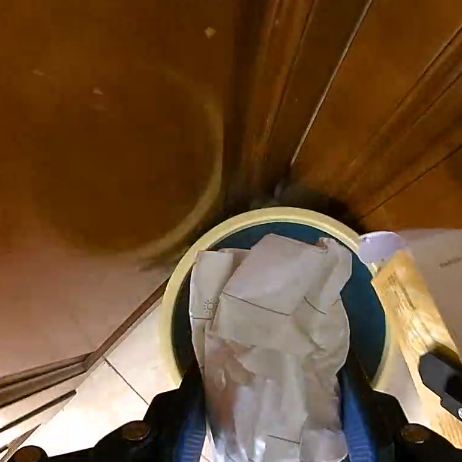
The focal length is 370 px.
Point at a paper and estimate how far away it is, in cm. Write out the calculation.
Position in the image: (269, 320)
Endpoints: (204, 381), (337, 384)
Apparent size = √((337 - 204)² + (384 - 381)²) = 133 px
Real size ≈ 3.9 cm
Depth = focal length · real size / apparent size = 370 · 3.9 / 133 = 10.8 cm
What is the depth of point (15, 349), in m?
0.185
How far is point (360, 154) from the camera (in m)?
0.295
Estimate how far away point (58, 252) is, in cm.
15.0
